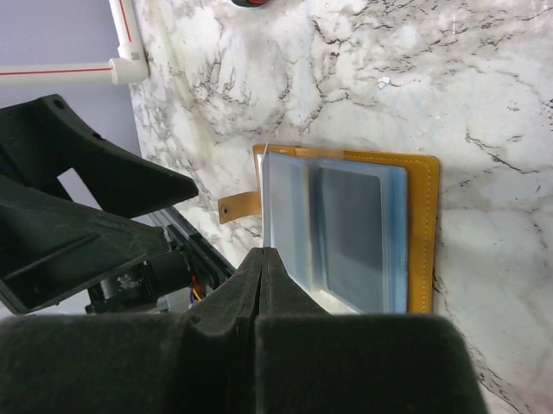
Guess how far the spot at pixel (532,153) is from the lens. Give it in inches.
About 4.8 inches.
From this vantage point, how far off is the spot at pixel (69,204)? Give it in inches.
About 6.9 inches.
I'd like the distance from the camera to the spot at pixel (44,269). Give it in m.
About 0.182 meters.
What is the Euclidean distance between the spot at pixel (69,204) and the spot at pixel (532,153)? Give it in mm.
About 209 millimeters.
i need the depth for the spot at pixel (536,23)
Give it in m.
About 0.112 meters.
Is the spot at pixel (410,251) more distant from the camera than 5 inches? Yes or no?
Yes.
